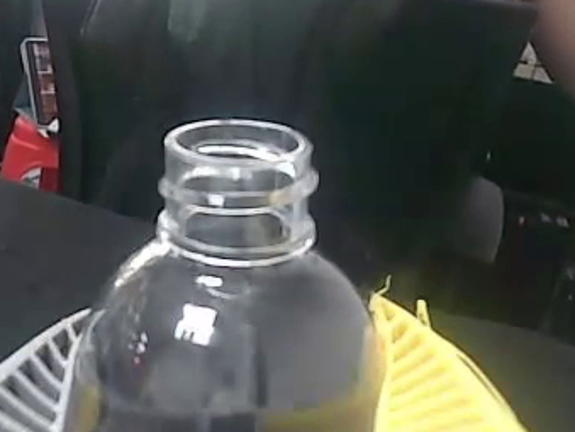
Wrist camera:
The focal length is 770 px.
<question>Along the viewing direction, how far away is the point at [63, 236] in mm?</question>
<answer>about 473 millimeters</answer>
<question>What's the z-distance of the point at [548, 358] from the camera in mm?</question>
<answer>about 465 millimeters</answer>
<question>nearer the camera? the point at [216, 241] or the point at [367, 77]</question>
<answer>the point at [216, 241]</answer>
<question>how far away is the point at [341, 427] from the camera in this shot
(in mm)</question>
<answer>about 102 millimeters</answer>
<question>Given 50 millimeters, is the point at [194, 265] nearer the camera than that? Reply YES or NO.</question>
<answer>NO</answer>
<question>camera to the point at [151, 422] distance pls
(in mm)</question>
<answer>about 96 millimeters</answer>
